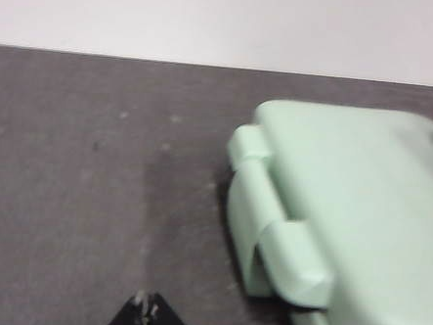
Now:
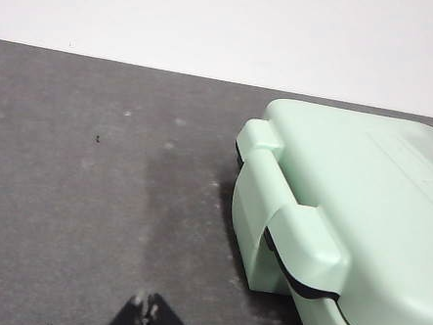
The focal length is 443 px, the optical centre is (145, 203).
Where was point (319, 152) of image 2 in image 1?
[307, 159]
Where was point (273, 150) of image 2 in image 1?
[262, 159]
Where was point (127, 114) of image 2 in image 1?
[123, 115]
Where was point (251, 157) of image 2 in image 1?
[241, 168]
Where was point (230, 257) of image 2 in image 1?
[227, 263]
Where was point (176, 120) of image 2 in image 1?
[172, 118]
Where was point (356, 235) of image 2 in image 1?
[339, 251]
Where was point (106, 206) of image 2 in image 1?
[107, 219]
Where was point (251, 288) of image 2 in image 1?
[248, 293]
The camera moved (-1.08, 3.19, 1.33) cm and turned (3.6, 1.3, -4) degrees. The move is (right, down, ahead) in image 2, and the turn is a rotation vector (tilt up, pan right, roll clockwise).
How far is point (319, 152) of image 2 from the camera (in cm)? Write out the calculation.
In image 1: (307, 159)
Lens distortion: small
With the camera's turn undone = (307, 159) rotated by (-3.6, -1.3, 4) degrees = (297, 198)
Shift in y = 198 - 152 = 46 px
Pixels from centre = 198 - 203 = -5 px
Depth = (focal length * move down - pixels from centre * move ahead) / shift = (443 * 3.19 - (-5) * 1.33) / 46 = (1413.17 - (-6.65)) / 46 = 1419.82 / 46 = 30.9 cm
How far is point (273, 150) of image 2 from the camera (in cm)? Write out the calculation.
In image 1: (262, 159)
Lens distortion: small
With the camera's turn undone = (262, 159) rotated by (-3.6, -1.3, 4) degrees = (253, 195)
Shift in y = 195 - 150 = 45 px
Pixels from centre = 195 - 203 = -8 px
Depth = (focal length * move down - pixels from centre * move ahead) / shift = (443 * 3.19 - (-8) * 1.33) / 45 = (1413.17 - (-10.64)) / 45 = 1423.81 / 45 = 31.6 cm
